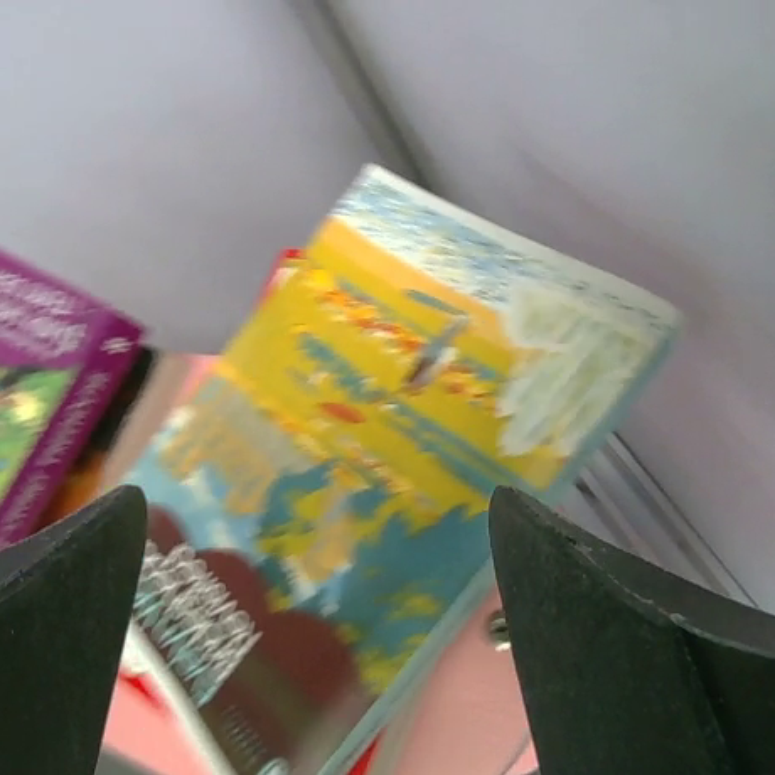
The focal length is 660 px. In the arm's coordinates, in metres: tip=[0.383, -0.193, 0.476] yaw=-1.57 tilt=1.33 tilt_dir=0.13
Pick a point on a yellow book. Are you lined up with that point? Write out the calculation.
Yellow book: at (418, 423)
Going straight down, the gripper lands at: (413, 553)
Offset right in the picture ≈ 0.005 m
Offset up in the picture ≈ 0.041 m
Picture right, in the arm's axes = (cos(yaw), sin(yaw)) = (cos(-1.57), sin(-1.57)) = (0.001, -1.000)
Picture up, in the arm's axes = (-sin(yaw), cos(yaw)) = (1.000, 0.001)
Move = offset right × picture right + offset up × picture up = 0.005 × (0.001, -1.000) + 0.041 × (1.000, 0.001) = (0.041, -0.005) m
Goal = tip + move = (0.383, -0.193) + (0.041, -0.005) = (0.424, -0.198) m
Distance to move = √(0.041² + (-0.005)²) = 0.041 m
Lined up (within 0.02 m)? 0.041 ≥ 0.02, so no
